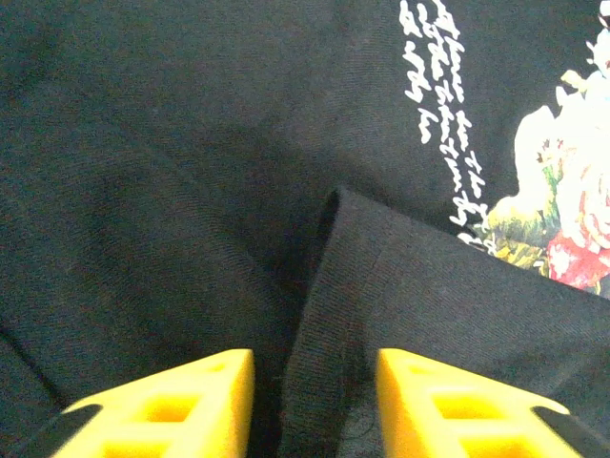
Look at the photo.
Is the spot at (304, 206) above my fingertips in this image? yes
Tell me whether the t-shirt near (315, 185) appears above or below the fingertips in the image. above
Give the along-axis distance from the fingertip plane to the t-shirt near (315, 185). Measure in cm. 4.6 centimetres
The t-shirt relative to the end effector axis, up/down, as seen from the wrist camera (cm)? up: 3.2 centimetres
